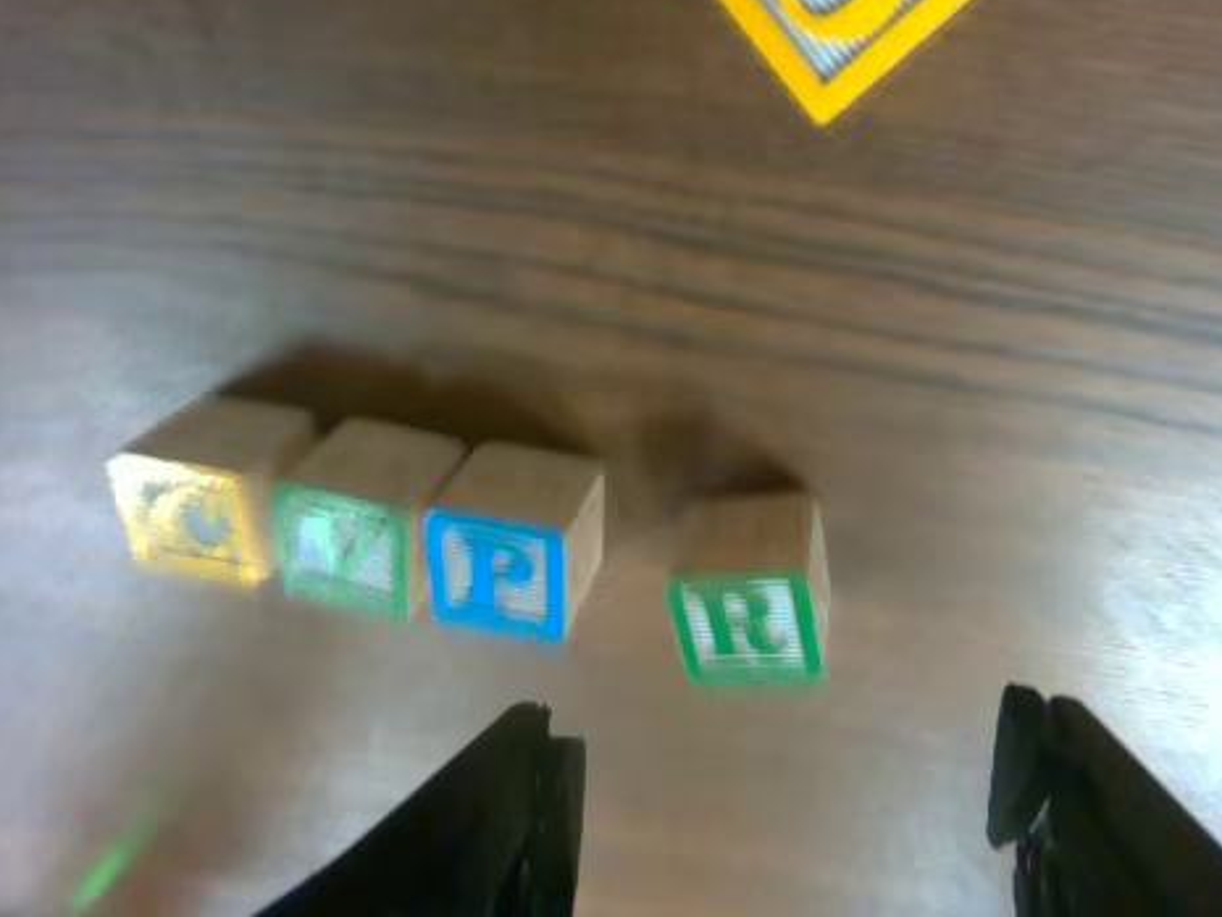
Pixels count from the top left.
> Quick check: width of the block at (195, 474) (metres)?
0.035
